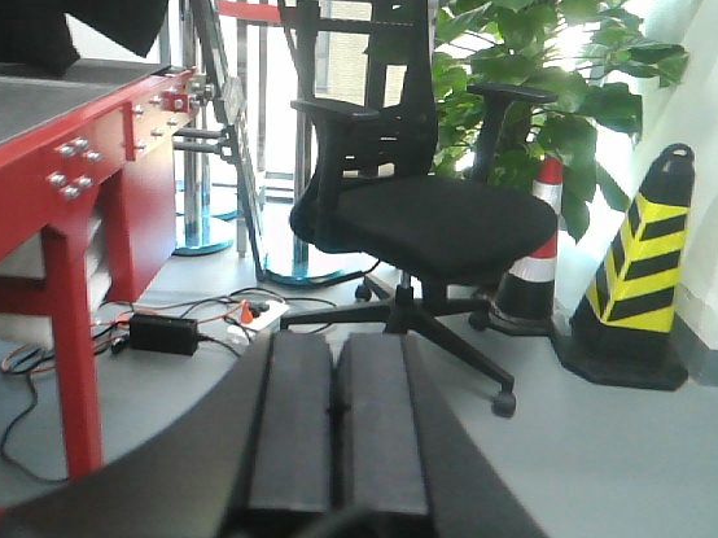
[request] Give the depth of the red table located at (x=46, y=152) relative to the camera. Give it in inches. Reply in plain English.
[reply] It's about 26.8 inches away.
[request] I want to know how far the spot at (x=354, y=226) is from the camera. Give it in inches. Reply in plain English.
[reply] Roughly 54.1 inches from the viewpoint.
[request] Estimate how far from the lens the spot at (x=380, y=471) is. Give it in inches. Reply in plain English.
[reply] About 3.2 inches.
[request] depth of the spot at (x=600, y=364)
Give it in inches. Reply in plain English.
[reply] Roughly 69.0 inches from the viewpoint.
